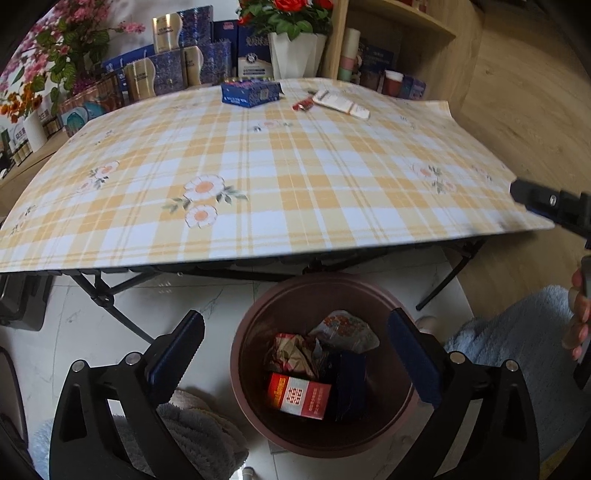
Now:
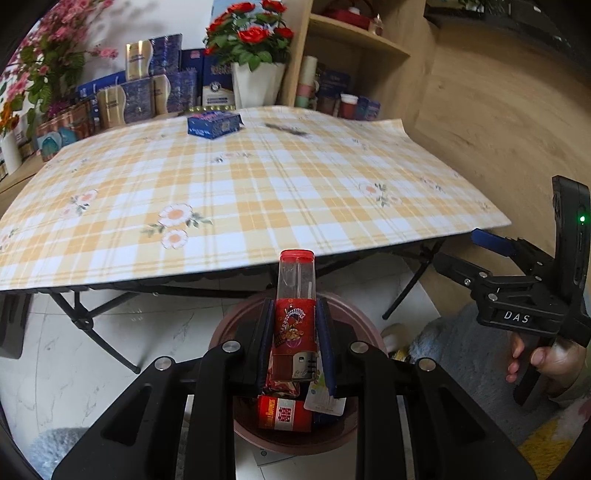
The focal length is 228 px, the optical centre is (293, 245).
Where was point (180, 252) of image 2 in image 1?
[206, 232]
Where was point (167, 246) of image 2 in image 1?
[192, 225]
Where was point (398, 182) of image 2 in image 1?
[451, 168]
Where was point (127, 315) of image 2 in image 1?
[155, 288]
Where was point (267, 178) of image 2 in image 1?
[312, 150]
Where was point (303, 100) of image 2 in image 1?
[346, 74]
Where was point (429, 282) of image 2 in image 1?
[466, 277]
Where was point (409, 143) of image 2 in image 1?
[456, 127]
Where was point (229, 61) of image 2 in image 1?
[266, 31]
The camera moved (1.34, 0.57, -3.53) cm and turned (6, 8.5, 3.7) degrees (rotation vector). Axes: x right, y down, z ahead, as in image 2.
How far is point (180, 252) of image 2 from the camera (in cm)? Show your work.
Same point in image 1: (206, 232)
Lens distortion: too large to triangulate
Depth ≈ 18.5 cm
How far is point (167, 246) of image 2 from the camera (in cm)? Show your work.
Same point in image 1: (192, 225)
Lens distortion: too large to triangulate
Depth ≈ 18.7 cm
